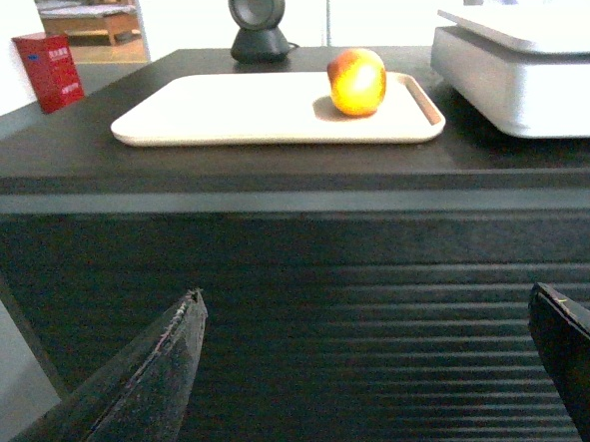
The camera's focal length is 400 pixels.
- Figure out the distance from the fingertips to the smooth red-and-yellow oval mango. Tell me briefly.
- It's 32.6 cm.
- Is the target, the big white platform scale, left or right of where the fingers are? Tell me briefly.
- My answer: right.
- gripper pushed 10 cm where it points... still short of the big white platform scale?
- Yes
- How far do you have to raise or lower the gripper, in its own frame, to point straight at the big white platform scale? Tell me briefly.
- It's 1.1 cm up.
